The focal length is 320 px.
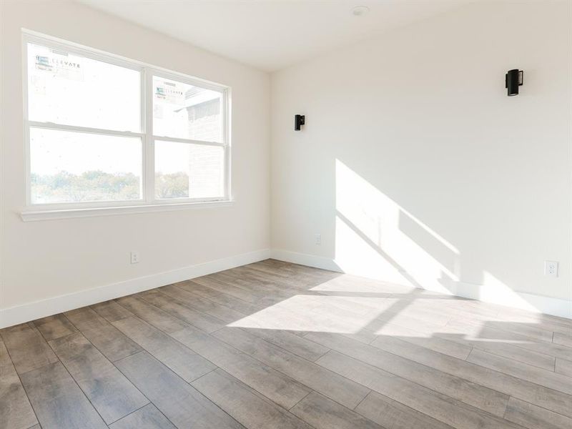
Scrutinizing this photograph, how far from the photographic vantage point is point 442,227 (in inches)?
130

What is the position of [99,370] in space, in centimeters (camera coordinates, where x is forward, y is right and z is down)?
(198, -114, 95)

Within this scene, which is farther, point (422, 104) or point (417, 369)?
point (422, 104)

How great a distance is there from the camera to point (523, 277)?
9.43 feet

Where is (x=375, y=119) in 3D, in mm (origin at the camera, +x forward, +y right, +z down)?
(3711, 1027, -1084)

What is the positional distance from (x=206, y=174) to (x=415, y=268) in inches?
107

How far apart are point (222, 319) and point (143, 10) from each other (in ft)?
9.48

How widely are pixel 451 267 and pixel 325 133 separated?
7.06 ft

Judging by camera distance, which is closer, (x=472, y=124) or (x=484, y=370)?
(x=484, y=370)

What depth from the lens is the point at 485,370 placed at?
6.44 feet

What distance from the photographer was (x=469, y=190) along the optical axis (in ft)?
10.2

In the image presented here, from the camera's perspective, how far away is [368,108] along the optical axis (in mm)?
3764

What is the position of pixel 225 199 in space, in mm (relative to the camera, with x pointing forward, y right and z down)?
(4359, -812, -207)

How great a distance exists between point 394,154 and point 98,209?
307cm

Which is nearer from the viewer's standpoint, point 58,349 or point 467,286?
point 58,349

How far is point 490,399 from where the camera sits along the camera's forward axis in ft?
5.56

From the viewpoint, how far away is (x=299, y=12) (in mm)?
3072

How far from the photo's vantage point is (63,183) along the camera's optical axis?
9.53ft

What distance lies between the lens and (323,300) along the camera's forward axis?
3148 millimetres

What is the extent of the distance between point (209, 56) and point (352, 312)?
11.0 feet

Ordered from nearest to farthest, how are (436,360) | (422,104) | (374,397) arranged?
(374,397) < (436,360) < (422,104)

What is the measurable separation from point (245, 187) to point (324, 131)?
132 centimetres

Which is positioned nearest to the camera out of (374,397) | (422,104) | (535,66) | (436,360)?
(374,397)
